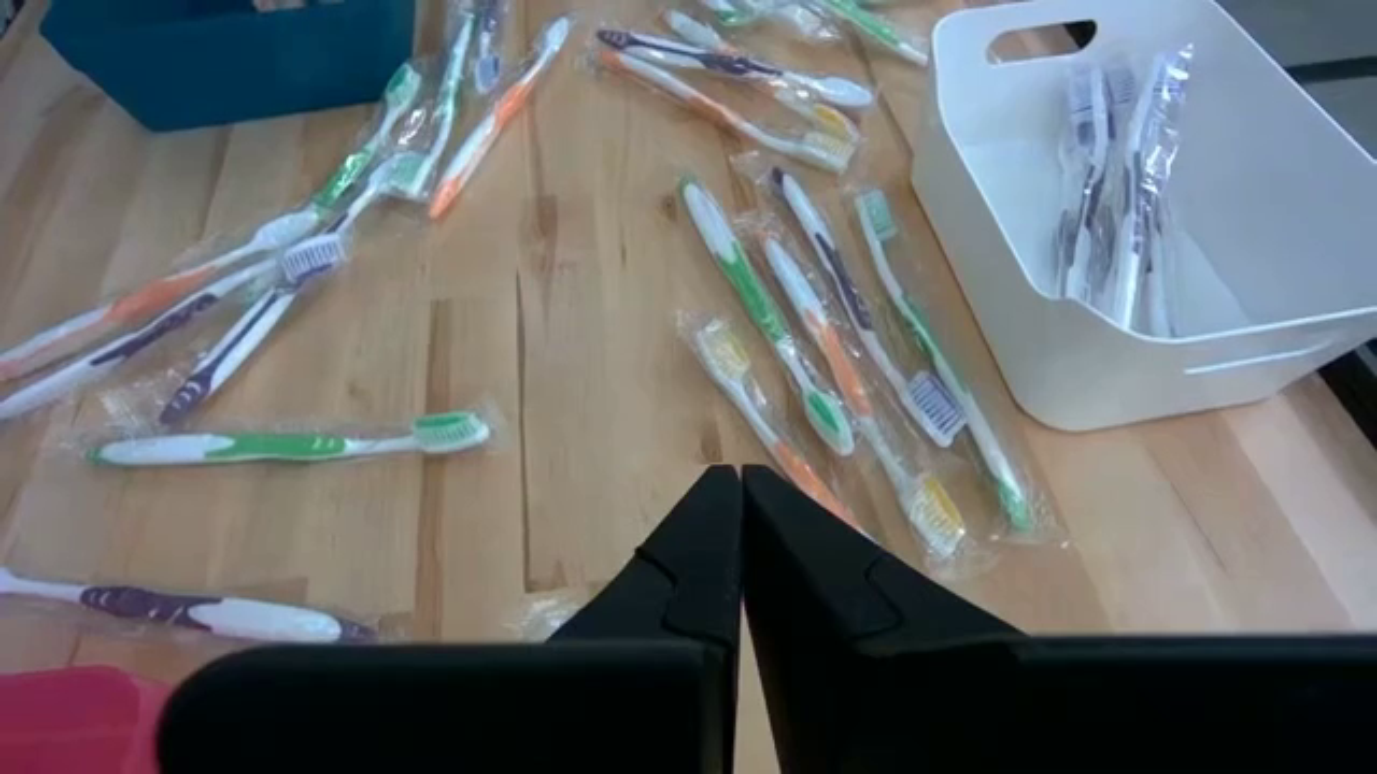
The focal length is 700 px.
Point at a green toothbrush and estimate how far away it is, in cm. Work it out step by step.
Position in the image: (446, 433)
Edges: (96, 462), (488, 429)
Size in the image = √((488 − 96)² + (462 − 429)²) = 393 px
True size ≈ 17.7 cm
Distance from the camera = focal length × true size ÷ size in the image = 700 × 17.7 ÷ 393 = 31.5 cm
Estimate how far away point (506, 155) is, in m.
0.406
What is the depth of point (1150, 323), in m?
0.294
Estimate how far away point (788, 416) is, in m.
0.308
